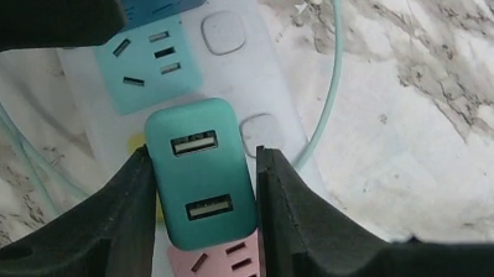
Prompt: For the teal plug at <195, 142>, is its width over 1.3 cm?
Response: yes

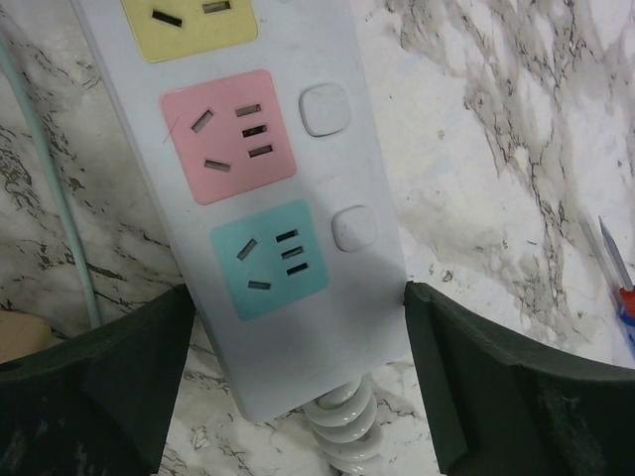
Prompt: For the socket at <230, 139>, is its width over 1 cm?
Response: yes

